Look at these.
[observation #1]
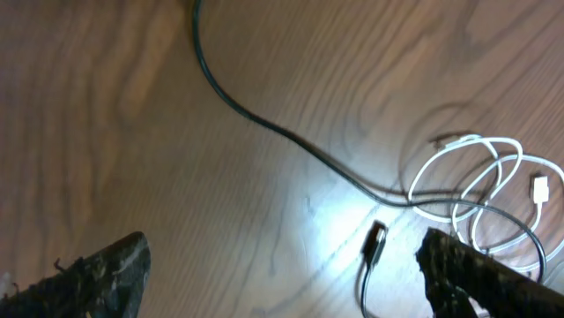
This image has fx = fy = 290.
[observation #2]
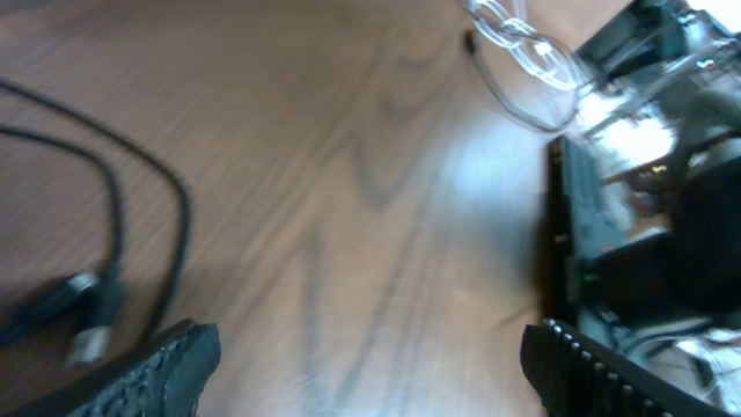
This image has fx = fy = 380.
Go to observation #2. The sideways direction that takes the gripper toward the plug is left.
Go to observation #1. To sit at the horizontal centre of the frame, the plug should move left.
